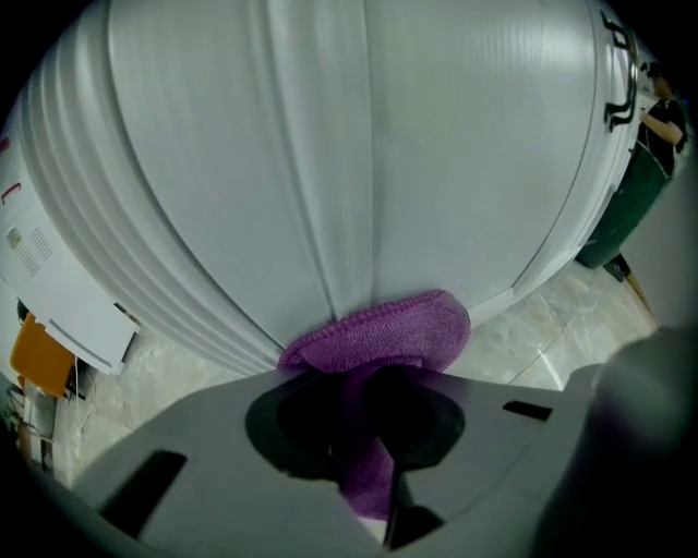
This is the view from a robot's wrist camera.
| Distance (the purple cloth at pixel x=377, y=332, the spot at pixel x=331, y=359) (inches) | 1.2 |
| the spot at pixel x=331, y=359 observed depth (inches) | 3.5 |
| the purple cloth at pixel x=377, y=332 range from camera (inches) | 3.6 |
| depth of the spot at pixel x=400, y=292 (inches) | 3.8 |
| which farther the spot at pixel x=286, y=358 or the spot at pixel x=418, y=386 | spot at pixel x=286, y=358 |
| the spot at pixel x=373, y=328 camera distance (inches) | 3.6 |
